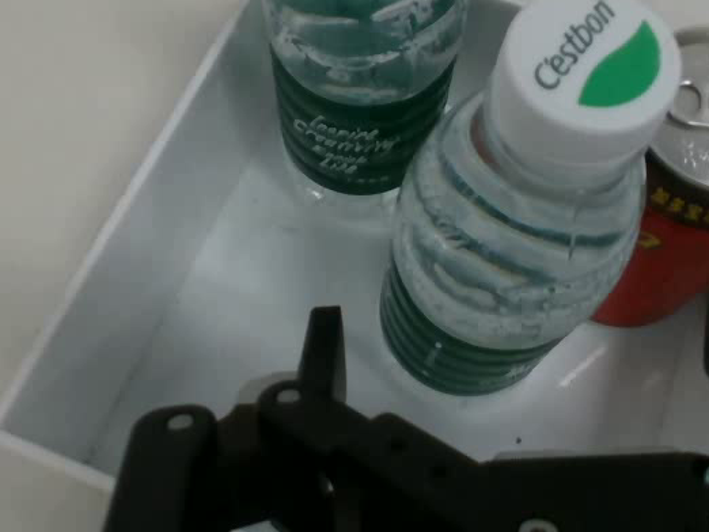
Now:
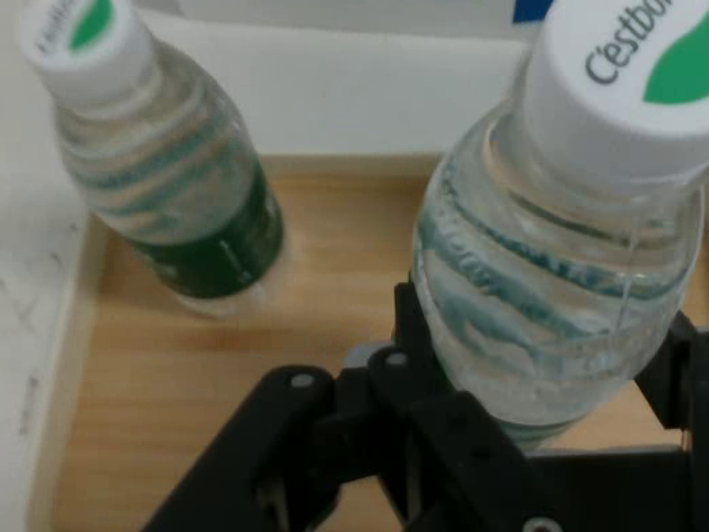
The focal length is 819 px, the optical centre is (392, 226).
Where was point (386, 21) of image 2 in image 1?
out of view
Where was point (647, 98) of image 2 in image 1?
moved
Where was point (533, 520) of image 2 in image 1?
on the gripper
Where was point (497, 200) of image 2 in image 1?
moved
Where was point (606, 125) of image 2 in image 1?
moved
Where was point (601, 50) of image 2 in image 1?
moved
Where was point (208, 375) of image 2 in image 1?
out of view
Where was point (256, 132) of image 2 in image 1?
out of view
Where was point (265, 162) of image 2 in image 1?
out of view
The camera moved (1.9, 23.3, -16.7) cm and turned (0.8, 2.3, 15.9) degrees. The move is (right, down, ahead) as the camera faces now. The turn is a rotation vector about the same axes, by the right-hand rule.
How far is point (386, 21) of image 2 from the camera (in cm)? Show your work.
Match in image 1: out of view, so can't triangulate
Estimated depth ≈ 43.5 cm
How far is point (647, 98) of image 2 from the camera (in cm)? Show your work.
Match in image 1: it moved, so can't triangulate
Estimated depth ≈ 10.9 cm
